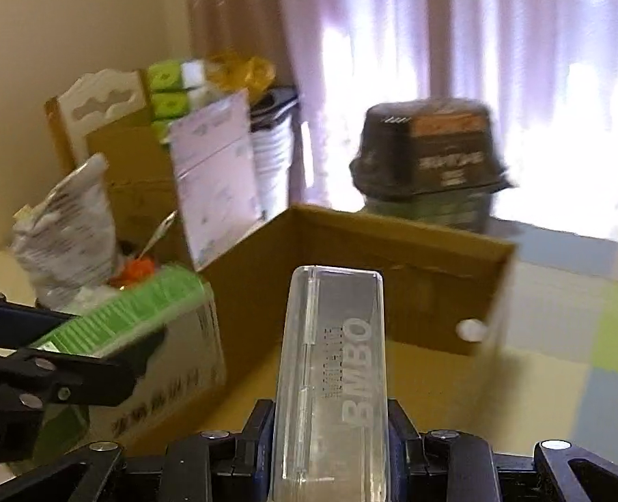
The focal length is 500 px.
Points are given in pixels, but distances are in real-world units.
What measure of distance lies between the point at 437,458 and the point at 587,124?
4.977ft

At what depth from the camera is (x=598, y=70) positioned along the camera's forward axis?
122.6 centimetres

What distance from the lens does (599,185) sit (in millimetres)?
1373

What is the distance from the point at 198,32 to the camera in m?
1.794

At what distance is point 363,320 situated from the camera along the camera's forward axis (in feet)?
0.451

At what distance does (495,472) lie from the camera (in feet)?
0.256

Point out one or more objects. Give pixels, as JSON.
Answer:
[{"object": "clear case", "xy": [329, 398]}]

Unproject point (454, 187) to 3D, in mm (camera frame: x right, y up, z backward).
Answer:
(173, 77, -590)

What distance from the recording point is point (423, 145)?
567 millimetres

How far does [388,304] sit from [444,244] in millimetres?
89

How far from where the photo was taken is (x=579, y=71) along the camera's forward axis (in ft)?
4.136

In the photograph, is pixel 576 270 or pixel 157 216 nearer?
pixel 576 270

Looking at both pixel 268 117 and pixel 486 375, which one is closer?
pixel 486 375

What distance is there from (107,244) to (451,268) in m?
0.906

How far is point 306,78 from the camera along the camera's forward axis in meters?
1.659

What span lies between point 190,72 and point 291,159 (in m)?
0.520

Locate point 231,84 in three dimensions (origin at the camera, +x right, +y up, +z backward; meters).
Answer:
(-0.237, 0.507, -1.479)

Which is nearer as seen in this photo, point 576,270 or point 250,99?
point 576,270
